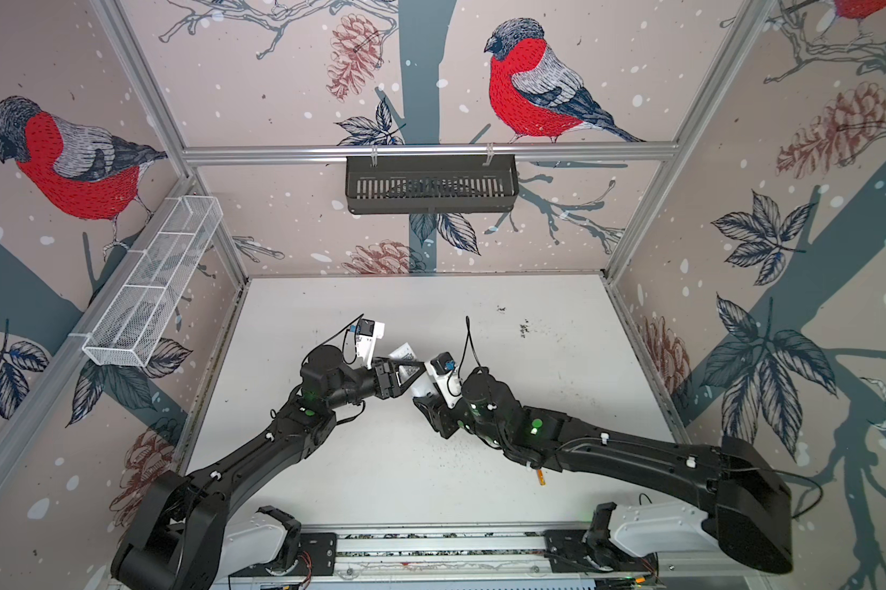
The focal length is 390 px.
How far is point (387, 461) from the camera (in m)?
0.873
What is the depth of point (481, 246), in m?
1.233
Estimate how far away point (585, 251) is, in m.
1.225
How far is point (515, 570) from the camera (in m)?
0.733
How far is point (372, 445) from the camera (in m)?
0.893
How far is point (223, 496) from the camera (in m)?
0.448
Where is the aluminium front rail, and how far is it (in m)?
(393, 555), 0.761 m
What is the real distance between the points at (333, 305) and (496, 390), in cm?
73.3
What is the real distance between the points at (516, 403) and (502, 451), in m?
0.332
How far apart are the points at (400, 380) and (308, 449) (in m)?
0.192
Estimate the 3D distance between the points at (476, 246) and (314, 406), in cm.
77.5
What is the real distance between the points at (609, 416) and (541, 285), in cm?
46.2
